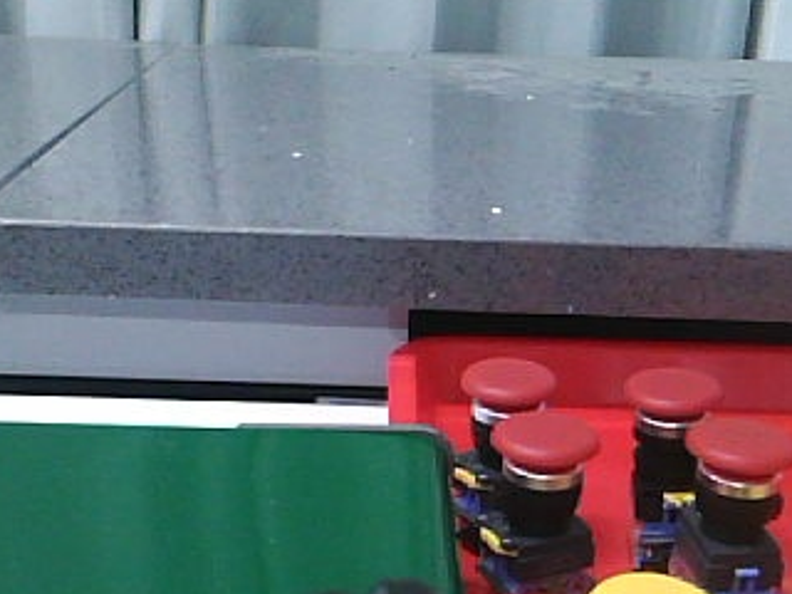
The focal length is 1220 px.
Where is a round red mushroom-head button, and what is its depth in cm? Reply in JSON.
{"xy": [543, 441], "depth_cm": 42.7}
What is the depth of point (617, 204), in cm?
65.5
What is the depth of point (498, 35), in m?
1.212
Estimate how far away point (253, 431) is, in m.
0.446
